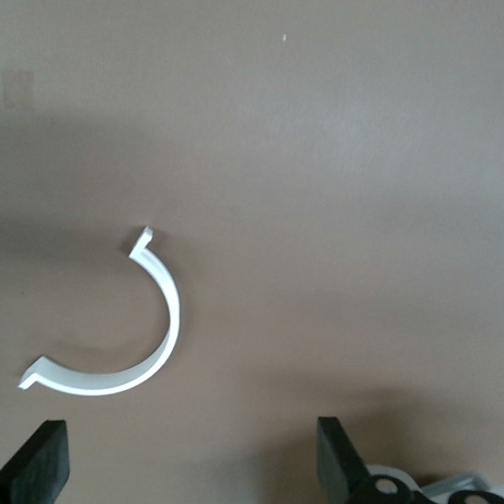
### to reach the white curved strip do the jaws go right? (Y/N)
N.

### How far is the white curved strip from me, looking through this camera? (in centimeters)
40.4 cm.

